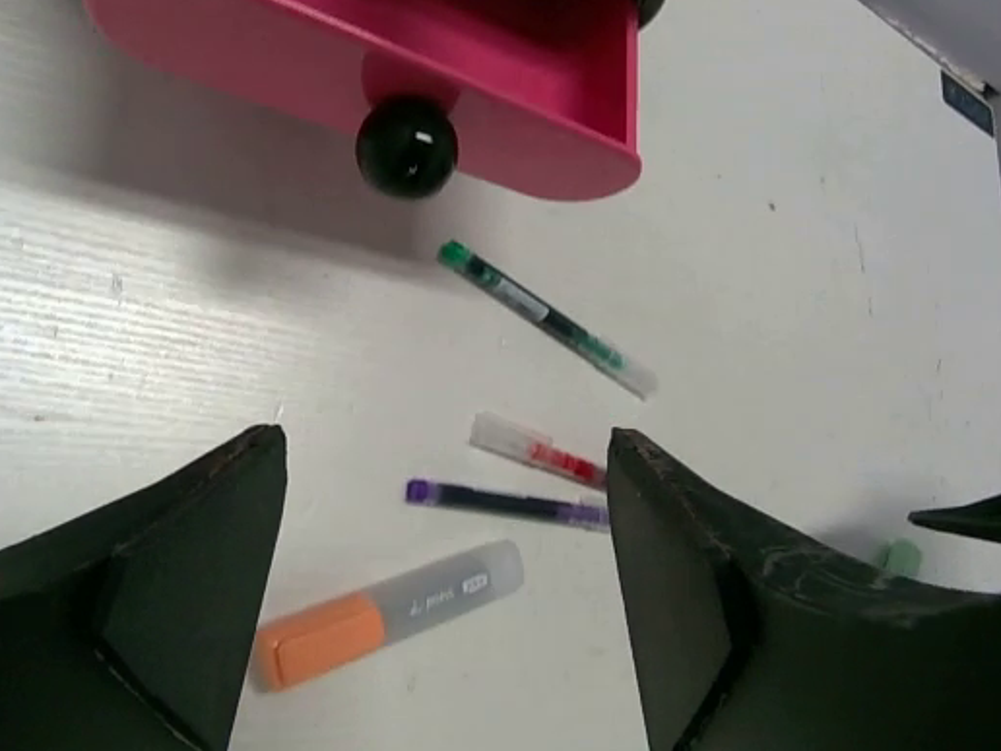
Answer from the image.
Distance, the green pen at pixel column 470, row 264 to the purple pen at pixel column 421, row 491?
10.4 centimeters
Not the length, the width: how wide is the orange marker at pixel column 305, row 643?
2.3 centimeters
Let me know the depth of the purple pen at pixel column 421, row 491.
31.5 centimeters
